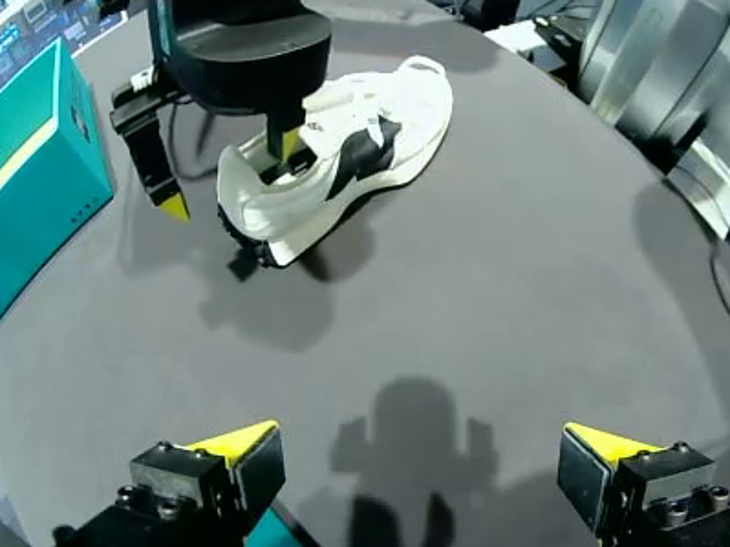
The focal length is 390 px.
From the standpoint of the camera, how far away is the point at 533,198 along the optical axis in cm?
39.4

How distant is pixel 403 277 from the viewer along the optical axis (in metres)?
0.363

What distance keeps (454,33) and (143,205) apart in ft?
1.714

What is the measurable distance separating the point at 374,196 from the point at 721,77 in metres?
0.762

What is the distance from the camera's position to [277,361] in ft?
1.103

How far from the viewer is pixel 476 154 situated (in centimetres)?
42.2

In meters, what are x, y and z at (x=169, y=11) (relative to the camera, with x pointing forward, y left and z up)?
(0.127, 0.094, 0.114)

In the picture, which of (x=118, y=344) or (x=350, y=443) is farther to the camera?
(x=118, y=344)

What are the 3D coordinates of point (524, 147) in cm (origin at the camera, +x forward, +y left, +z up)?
(42.6, -18.8, 15.7)

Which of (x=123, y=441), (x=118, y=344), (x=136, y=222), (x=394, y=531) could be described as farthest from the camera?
(x=136, y=222)

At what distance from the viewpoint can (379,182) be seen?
1.275 ft

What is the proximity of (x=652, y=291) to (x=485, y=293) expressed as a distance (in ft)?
0.654

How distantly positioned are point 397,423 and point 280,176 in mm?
235

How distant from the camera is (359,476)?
0.957ft

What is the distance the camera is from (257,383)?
32.9 centimetres

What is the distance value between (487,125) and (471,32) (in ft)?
0.786

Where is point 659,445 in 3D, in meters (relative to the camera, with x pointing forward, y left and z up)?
(0.273, -0.284, -0.172)

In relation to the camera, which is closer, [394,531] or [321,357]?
[394,531]

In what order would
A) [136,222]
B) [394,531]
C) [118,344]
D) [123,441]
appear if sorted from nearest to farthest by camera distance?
[394,531], [123,441], [118,344], [136,222]

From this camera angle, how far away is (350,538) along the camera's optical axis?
269mm

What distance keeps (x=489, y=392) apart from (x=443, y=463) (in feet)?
0.245

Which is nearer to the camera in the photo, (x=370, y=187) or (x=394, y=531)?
(x=394, y=531)

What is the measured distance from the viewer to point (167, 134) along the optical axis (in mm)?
468
